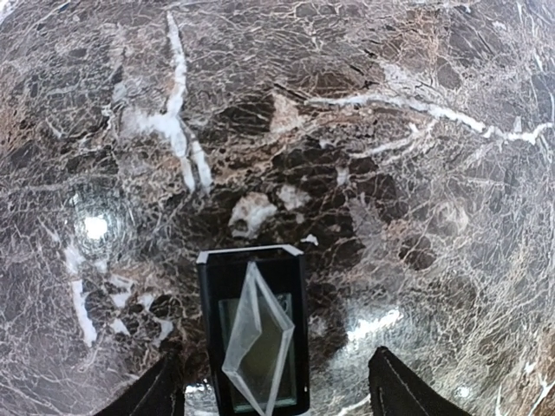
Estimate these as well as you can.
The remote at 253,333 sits 20 millimeters from the gripper's fingertips.
